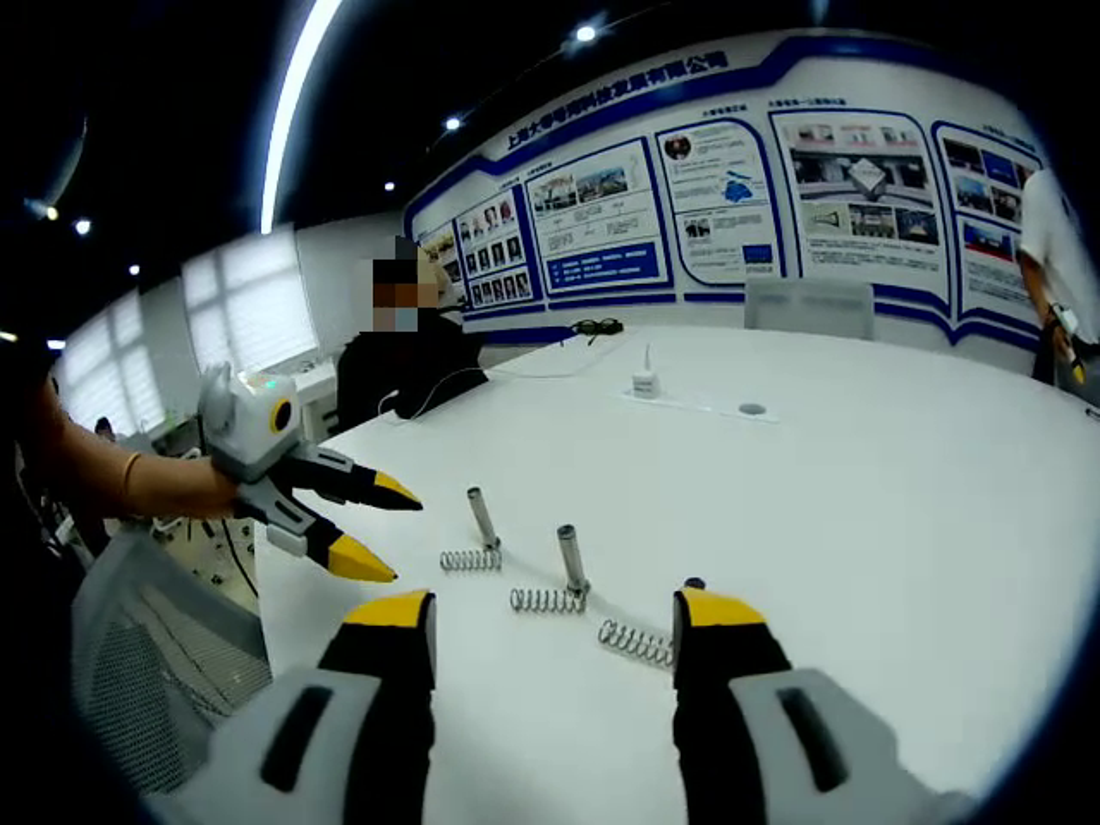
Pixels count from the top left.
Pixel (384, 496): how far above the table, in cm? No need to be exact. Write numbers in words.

seven centimetres

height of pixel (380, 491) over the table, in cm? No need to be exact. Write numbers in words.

seven centimetres

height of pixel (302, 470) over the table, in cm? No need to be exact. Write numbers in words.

eleven centimetres

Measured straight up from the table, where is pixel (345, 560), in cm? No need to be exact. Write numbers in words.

seven centimetres

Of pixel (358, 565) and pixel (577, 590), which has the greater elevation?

pixel (358, 565)

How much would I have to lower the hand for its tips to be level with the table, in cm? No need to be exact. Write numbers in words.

ten centimetres

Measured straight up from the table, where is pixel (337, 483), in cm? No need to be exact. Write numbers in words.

nine centimetres

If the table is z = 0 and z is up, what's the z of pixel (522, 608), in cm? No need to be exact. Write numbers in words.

zero centimetres

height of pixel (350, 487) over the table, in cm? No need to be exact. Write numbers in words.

eight centimetres

